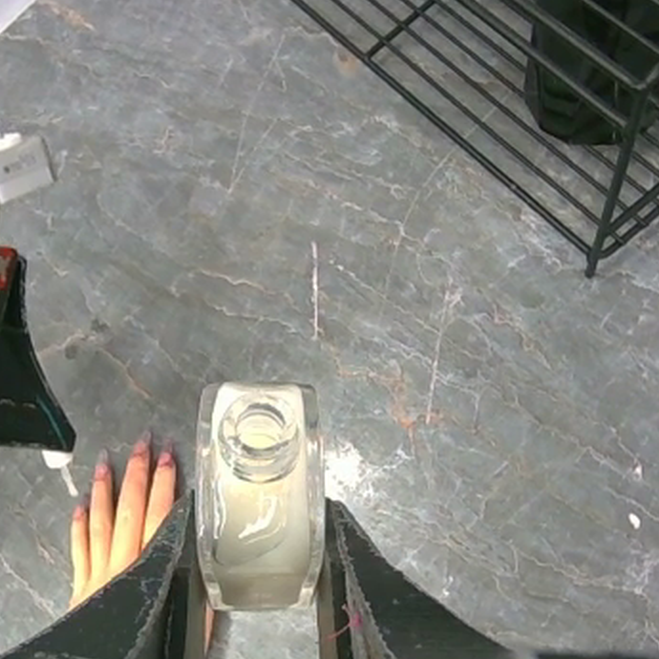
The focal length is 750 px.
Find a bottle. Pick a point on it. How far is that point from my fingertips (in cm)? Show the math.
Where the fingertips would meet: at (265, 518), depth ≈ 14.9 cm
Bottle: at (260, 497), depth ≈ 12.5 cm
Forward = object depth − fingertip depth = 12.5 − 14.9 = -2.4 cm
Right of the fingertips ≈ -0.1 cm
Down from the fingertips ≈ -0.7 cm
Straight-line distance = √(forward² + right² + down²) = √((-2.4)² + (-0.1)² + (-0.7)²) = 2.5 cm
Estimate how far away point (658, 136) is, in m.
0.439
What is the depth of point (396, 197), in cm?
48.4
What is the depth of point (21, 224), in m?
0.567
